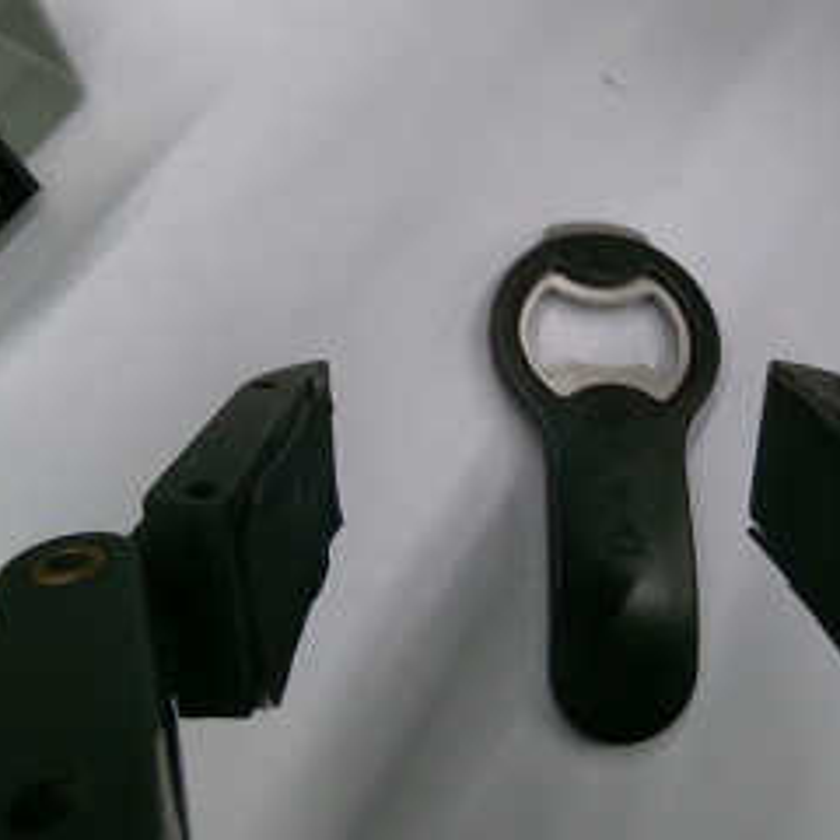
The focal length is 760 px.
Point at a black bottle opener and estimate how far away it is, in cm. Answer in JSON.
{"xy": [617, 411], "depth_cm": 14.6}
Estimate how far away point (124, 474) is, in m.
0.137
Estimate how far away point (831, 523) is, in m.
0.090
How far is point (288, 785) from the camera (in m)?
0.127
